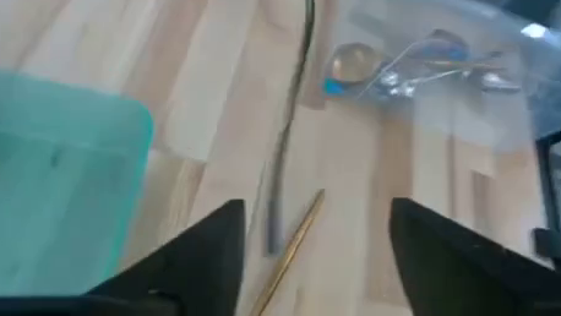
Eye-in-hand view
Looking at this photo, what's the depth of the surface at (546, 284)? About 6.1 cm.
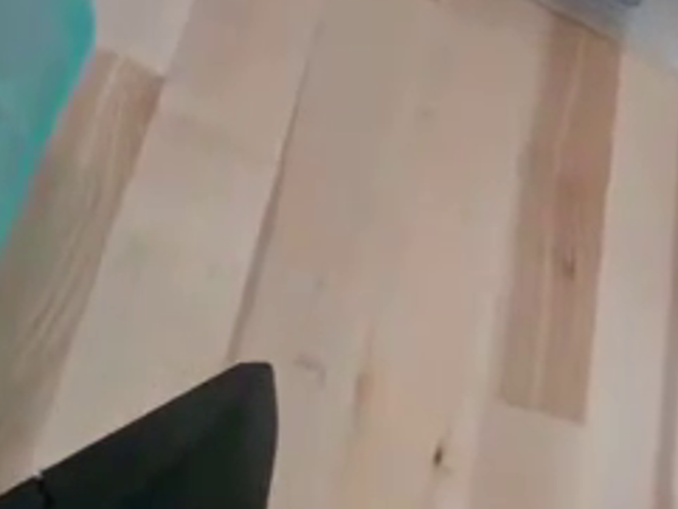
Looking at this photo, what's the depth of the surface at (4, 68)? About 29.4 cm.
